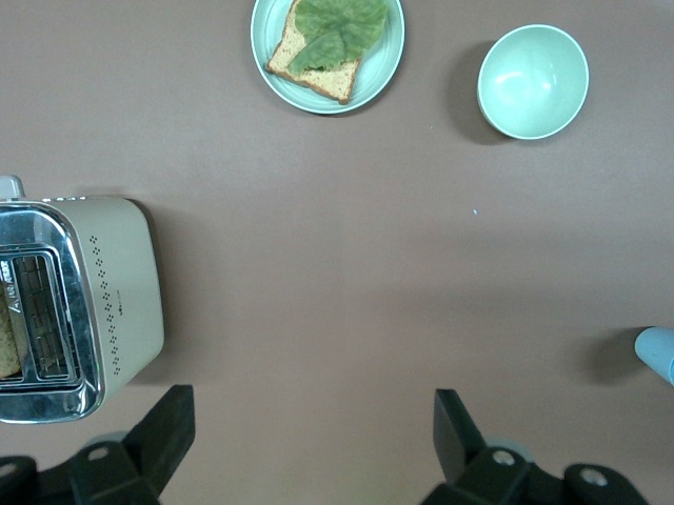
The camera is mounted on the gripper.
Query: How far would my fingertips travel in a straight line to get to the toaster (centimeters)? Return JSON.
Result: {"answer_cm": 38.6}
